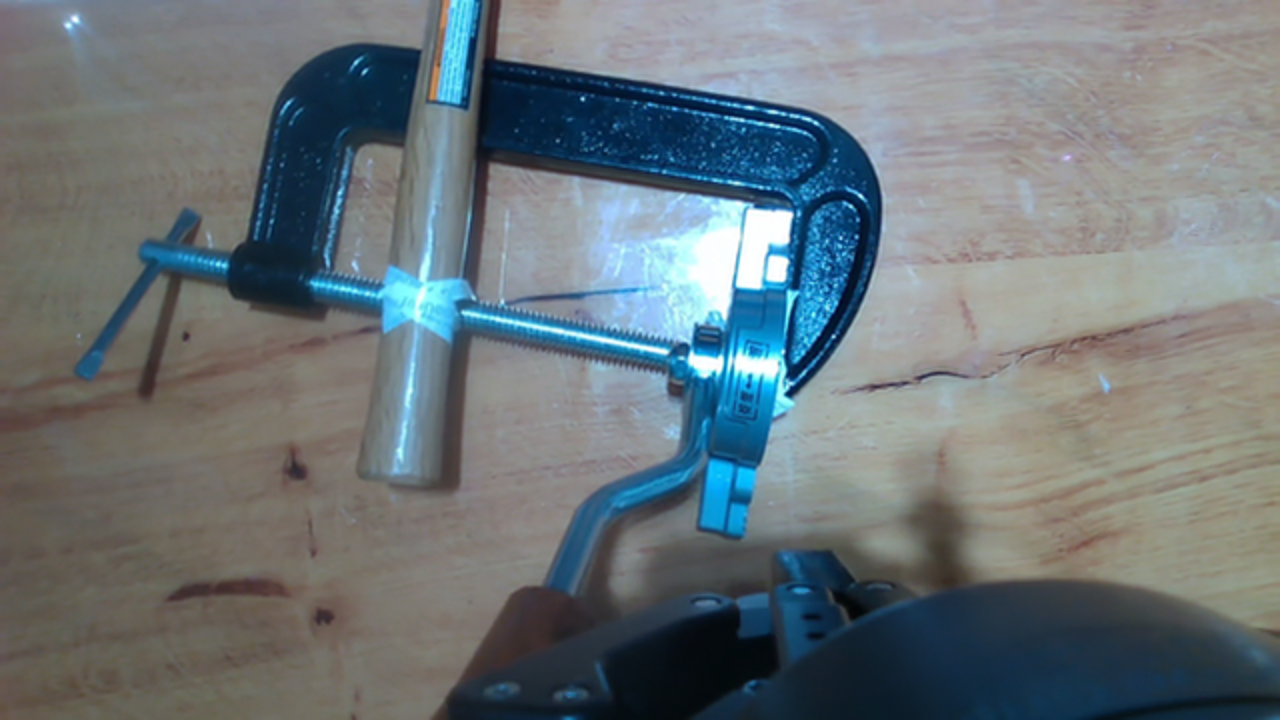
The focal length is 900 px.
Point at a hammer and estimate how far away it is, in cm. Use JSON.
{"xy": [403, 449], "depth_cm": 38.9}
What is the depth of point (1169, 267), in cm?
42.8
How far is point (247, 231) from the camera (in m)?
0.45
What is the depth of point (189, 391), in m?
0.45
